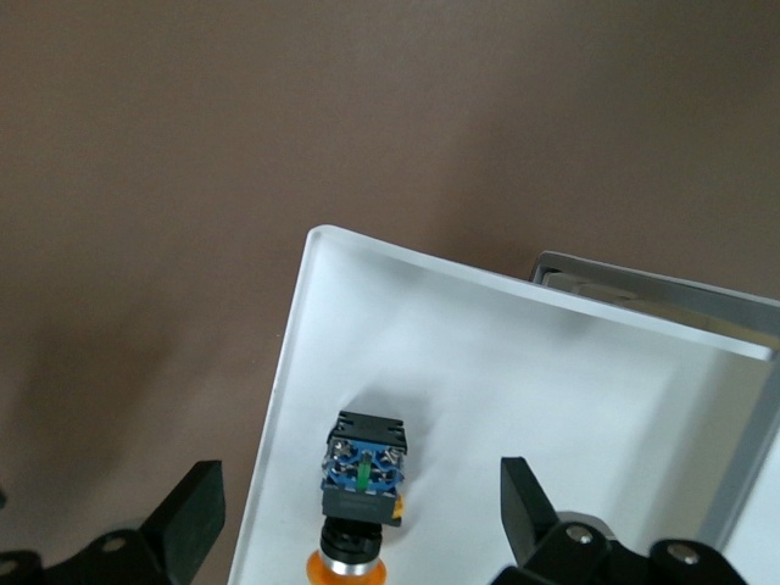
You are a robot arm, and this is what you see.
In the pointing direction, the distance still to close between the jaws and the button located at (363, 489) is 4 cm.
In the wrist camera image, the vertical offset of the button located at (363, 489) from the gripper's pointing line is 3 cm down.
